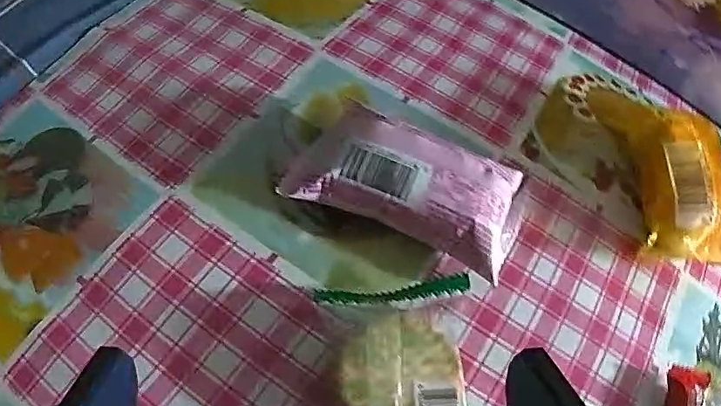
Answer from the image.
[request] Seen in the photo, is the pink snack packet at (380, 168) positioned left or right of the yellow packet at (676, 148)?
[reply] left
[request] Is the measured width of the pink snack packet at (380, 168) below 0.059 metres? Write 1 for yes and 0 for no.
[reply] 1
